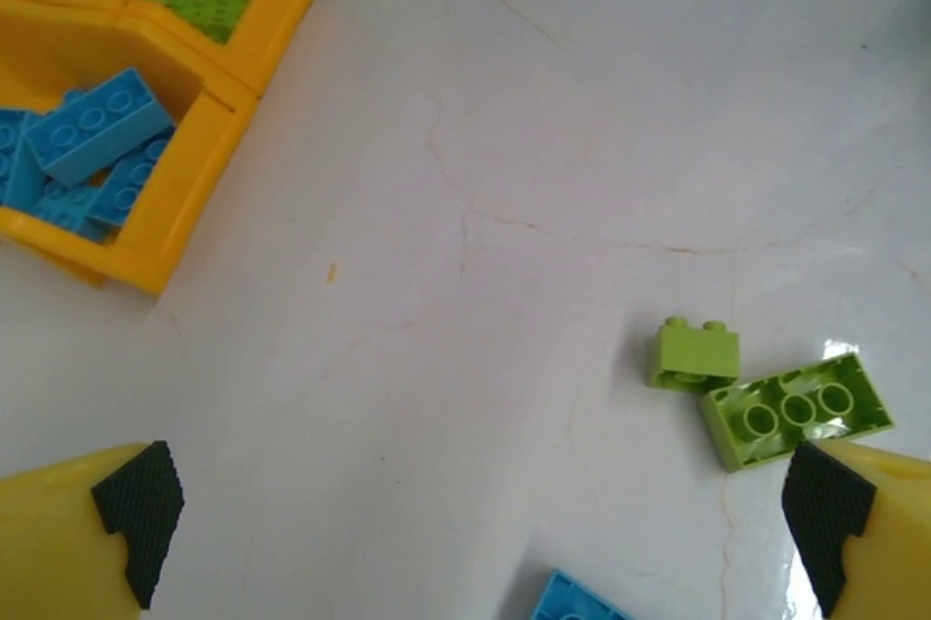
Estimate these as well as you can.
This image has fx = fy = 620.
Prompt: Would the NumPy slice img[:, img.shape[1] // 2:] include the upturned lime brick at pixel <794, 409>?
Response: yes

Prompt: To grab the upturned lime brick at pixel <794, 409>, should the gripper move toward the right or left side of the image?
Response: right

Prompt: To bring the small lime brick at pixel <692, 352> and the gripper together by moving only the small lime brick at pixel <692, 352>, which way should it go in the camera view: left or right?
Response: left

